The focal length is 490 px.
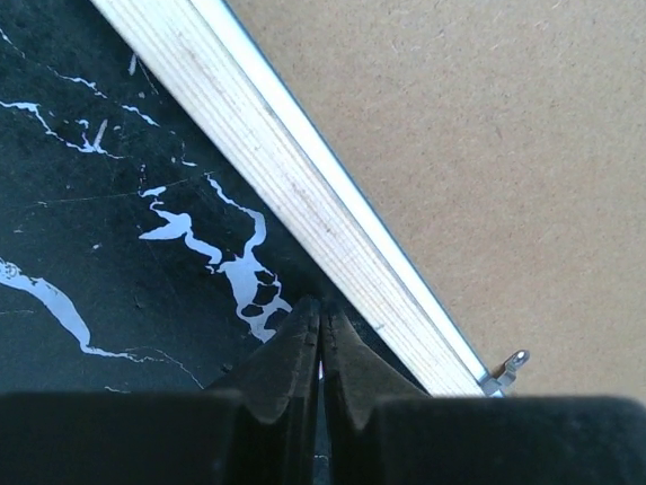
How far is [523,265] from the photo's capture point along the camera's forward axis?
164 millimetres

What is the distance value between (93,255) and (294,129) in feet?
0.201

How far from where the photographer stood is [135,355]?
14.2 cm

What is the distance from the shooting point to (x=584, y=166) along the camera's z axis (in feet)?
0.506

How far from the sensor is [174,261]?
133 mm

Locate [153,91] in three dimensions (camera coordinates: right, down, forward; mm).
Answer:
(-39, -35, 114)

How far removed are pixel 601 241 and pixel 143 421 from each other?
176 mm

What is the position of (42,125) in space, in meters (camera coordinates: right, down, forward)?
(-0.063, -0.026, 0.110)

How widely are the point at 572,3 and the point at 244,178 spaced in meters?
0.101

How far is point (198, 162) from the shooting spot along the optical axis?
124 mm

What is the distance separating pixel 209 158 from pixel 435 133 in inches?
2.44

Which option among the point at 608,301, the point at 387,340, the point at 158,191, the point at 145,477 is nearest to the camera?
the point at 145,477

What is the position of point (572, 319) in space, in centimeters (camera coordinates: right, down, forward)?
(9.4, 2.9, 18.2)

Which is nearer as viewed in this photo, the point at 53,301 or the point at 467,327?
the point at 53,301

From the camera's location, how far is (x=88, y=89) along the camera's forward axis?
11.0 centimetres

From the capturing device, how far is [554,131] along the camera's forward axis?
5.74 inches

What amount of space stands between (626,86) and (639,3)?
0.023 meters

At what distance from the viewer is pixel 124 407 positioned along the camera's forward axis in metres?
0.033

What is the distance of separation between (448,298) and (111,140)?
0.364 feet

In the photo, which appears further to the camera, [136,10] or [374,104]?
[374,104]

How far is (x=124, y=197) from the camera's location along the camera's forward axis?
4.82 inches

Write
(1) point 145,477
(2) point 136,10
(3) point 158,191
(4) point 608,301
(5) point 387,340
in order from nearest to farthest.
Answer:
(1) point 145,477, (2) point 136,10, (3) point 158,191, (5) point 387,340, (4) point 608,301

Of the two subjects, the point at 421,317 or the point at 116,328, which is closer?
the point at 116,328
